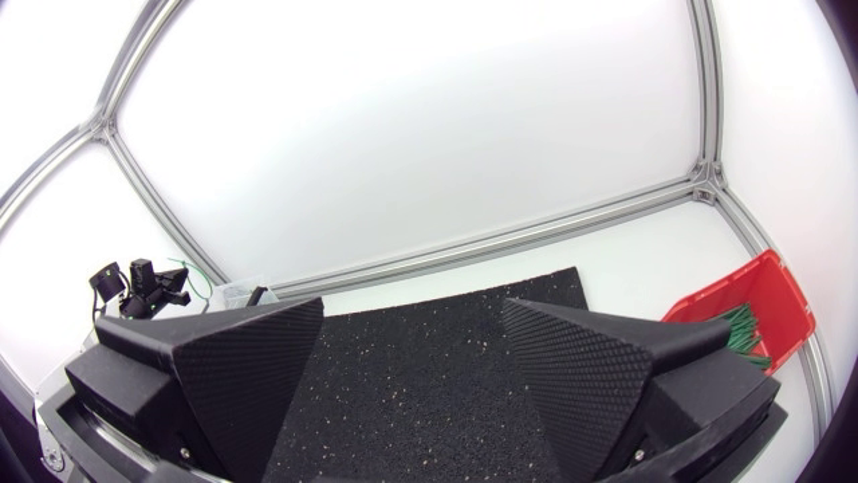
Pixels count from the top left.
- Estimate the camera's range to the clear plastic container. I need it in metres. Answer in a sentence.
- The camera is 0.673 m from the clear plastic container.
